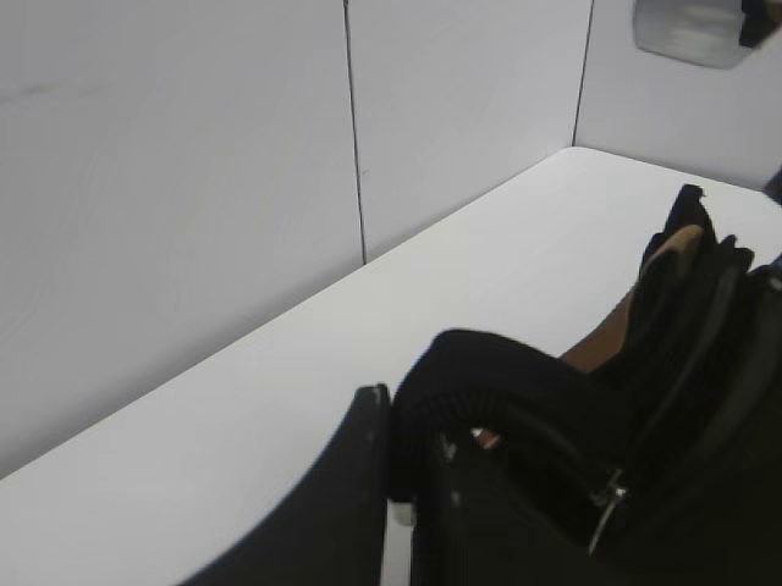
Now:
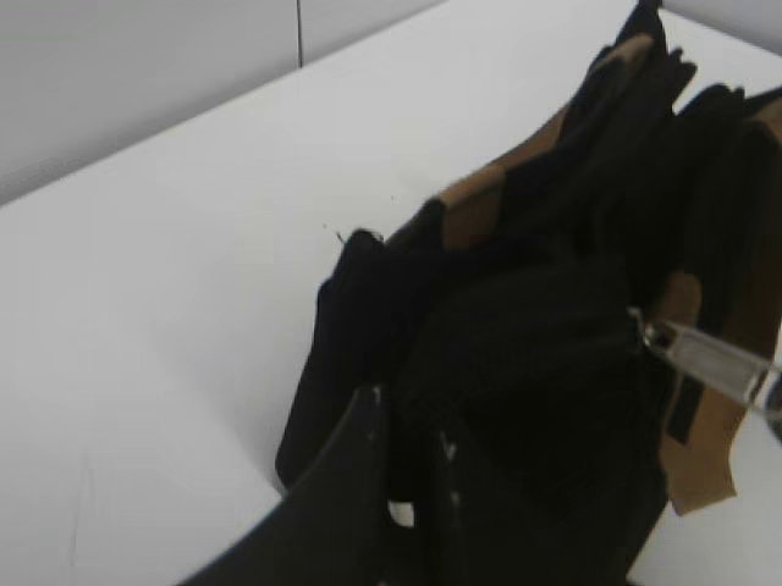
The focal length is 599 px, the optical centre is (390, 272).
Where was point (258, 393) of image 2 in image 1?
out of view
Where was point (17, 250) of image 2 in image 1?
[106, 469]
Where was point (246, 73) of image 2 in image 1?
[316, 279]
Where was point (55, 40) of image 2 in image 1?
[152, 271]
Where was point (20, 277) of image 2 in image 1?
[107, 498]
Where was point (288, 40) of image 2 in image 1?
[353, 246]
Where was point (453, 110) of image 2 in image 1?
[513, 294]
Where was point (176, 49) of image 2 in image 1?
[255, 266]
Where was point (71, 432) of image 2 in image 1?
out of view
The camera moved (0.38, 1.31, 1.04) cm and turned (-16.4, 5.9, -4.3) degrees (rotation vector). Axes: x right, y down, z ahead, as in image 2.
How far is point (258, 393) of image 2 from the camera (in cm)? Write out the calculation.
In image 1: out of view, so can't triangulate
Depth ≈ 34.2 cm
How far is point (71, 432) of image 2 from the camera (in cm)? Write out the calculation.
In image 1: out of view, so can't triangulate
Depth ≈ 31.6 cm
